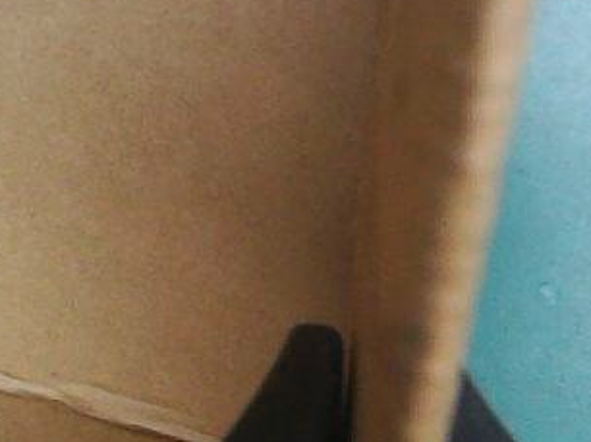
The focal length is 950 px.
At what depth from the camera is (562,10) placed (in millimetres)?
189

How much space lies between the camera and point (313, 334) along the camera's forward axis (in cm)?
11.5

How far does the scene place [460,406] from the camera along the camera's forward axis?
0.098 metres

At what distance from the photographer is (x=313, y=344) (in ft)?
0.366

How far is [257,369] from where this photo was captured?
0.580 ft

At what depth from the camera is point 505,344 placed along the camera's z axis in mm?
204

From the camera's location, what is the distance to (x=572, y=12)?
0.618 feet

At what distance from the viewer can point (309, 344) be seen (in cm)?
11.2

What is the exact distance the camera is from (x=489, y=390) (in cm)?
20.7
